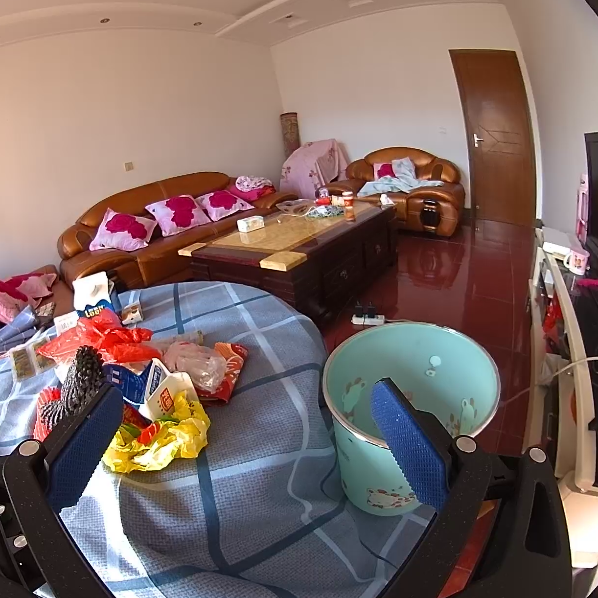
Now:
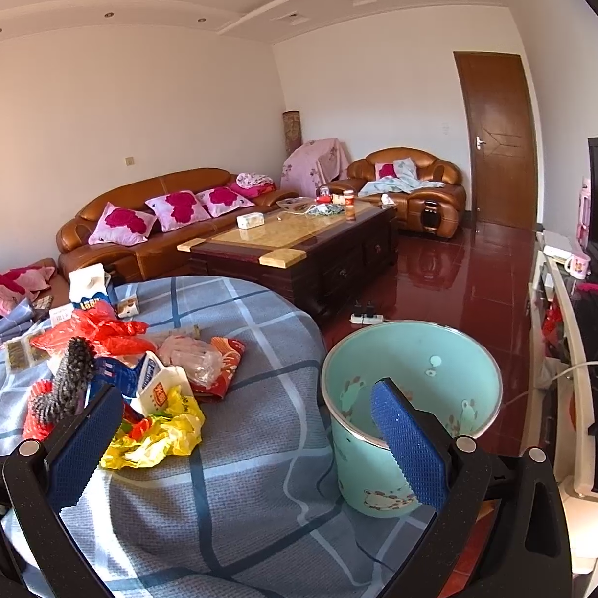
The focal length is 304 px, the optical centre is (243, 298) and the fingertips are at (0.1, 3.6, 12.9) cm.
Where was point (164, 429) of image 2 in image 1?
[172, 432]
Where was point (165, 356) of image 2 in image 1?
[170, 362]
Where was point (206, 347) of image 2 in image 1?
[210, 353]
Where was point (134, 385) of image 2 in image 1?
[141, 391]
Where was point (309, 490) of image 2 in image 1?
[313, 489]
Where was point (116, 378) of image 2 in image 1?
[123, 384]
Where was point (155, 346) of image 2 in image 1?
[160, 352]
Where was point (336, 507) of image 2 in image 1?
[340, 506]
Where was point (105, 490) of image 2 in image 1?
[115, 493]
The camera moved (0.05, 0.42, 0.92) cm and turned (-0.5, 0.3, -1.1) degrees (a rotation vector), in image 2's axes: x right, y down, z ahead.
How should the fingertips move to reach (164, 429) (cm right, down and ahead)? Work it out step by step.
Match in image 1: (172, 432)
Lens distortion: too large to triangulate
Depth ≈ 22.0 cm
Right of the camera ≈ -6.3 cm
Down from the camera ≈ 10.4 cm
Offset = (right, down, depth) - fingertips = (-6.3, 10.4, 22.0) - (0.1, 3.6, 12.9) = (-6.4, 6.8, 9.1) cm
If I closed now, would that point be between the fingertips? no
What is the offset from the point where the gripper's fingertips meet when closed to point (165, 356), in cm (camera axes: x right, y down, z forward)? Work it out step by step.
Match in image 1: (170, 362)
Lens distortion: small
Corrected for the turn = (170, 362) rotated by (0.5, -0.3, 1.1) degrees = (167, 358)
Parallax in x = 167 - 165 = 2 px, too small to triangulate
Depth ≈ 28.3 cm
Right of the camera ≈ -7.6 cm
Down from the camera ≈ 5.6 cm
Offset = (right, down, depth) - fingertips = (-7.6, 5.6, 28.3) - (0.1, 3.6, 12.9) = (-7.7, 2.0, 15.4) cm
If I closed now, would that point be between the fingertips? no
